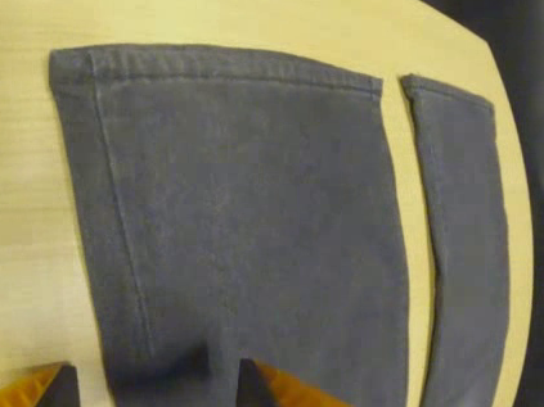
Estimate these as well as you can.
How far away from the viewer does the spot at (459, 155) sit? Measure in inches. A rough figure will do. About 15 in from the camera.
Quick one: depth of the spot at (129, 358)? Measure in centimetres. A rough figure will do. I'd estimate 15 cm.
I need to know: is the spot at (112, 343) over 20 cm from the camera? No.
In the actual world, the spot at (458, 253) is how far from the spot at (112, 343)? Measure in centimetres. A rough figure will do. Best guess: 31 cm.
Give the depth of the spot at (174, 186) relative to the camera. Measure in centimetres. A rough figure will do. 17 cm, roughly.
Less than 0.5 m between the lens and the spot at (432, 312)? Yes.
